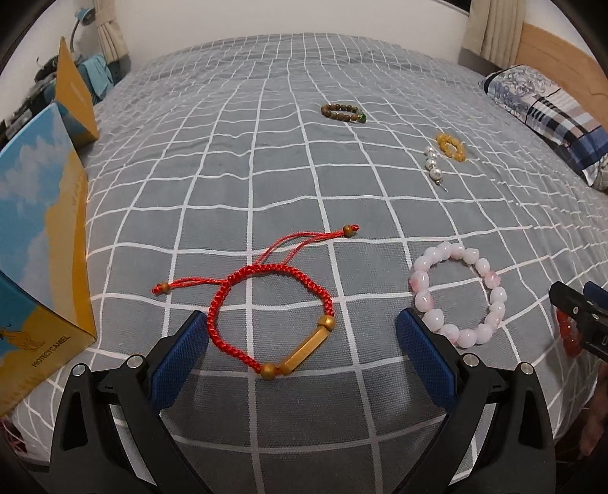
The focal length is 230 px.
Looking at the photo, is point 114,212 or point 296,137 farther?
point 296,137

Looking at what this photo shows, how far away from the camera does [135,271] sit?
0.118m

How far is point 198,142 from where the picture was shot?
20.5 cm

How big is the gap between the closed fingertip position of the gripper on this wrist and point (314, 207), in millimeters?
68

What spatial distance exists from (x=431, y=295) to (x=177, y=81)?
0.782 meters

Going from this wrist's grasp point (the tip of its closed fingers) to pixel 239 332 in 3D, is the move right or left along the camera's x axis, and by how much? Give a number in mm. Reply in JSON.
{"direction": "left", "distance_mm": 31}

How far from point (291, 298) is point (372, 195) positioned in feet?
0.312

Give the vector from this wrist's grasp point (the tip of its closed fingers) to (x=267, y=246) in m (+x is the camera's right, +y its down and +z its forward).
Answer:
(-0.021, -0.037, 0.008)

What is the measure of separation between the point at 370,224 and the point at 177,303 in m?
0.126

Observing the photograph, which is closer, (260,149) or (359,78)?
(260,149)

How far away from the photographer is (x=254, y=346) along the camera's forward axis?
0.338 ft

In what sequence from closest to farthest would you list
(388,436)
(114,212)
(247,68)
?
(388,436)
(114,212)
(247,68)

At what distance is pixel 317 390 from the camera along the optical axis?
9.0 centimetres

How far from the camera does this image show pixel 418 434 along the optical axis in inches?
2.79

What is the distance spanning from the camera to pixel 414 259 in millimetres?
132

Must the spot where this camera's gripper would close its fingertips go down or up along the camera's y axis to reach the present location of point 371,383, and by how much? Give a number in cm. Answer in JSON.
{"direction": "down", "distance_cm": 2.6}

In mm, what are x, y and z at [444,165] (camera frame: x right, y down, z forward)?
(144, -86, 196)

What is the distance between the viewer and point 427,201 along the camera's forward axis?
0.161 metres

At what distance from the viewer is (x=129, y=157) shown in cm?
19.8

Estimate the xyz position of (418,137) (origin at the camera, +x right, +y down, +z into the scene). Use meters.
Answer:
(0.135, -0.131, 0.226)

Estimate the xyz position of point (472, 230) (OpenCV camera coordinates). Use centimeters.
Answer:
(13.3, -1.5, 14.7)

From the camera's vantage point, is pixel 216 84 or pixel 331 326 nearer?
pixel 331 326

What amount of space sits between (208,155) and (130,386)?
19.5 cm

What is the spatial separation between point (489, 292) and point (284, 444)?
14.7 cm

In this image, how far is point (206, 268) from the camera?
12.9cm

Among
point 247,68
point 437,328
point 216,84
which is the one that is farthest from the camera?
point 247,68
